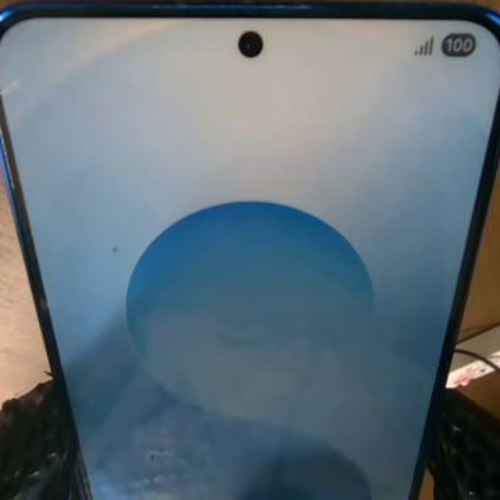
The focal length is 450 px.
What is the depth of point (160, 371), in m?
0.084
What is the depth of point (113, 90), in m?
0.064
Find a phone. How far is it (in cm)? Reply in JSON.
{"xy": [250, 145], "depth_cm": 6.7}
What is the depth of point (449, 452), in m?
0.085
